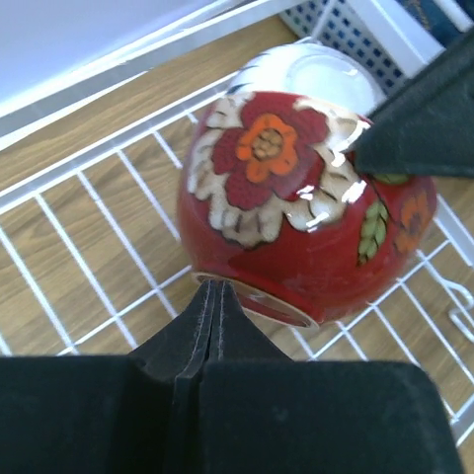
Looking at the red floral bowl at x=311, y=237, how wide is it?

8.9cm.

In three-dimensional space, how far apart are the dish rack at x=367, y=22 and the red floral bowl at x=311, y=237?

18.1cm.

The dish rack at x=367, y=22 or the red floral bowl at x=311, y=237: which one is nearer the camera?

The red floral bowl.

